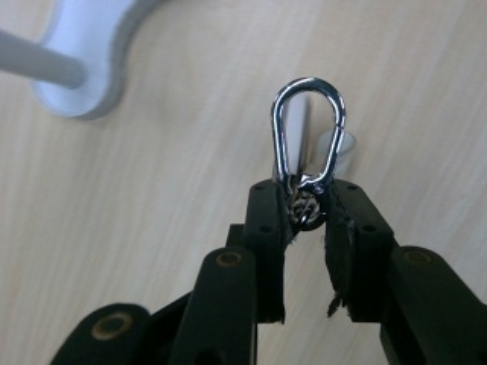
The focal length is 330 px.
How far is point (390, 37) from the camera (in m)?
0.205
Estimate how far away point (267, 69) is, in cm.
21.4
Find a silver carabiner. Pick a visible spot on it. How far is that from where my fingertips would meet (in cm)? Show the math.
Where the fingertips would meet: at (305, 204), depth ≈ 11.4 cm
Silver carabiner: at (311, 184), depth ≈ 11.1 cm
Forward = object depth − fingertip depth = 11.1 − 11.4 = -0.3 cm
Right of the fingertips ≈ 0.2 cm
Down from the fingertips ≈ -0.7 cm
Total distance = √(forward² + right² + down²) = √((-0.3)² + 0.2² + (-0.7)²) = 0.8 cm
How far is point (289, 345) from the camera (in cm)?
23.2
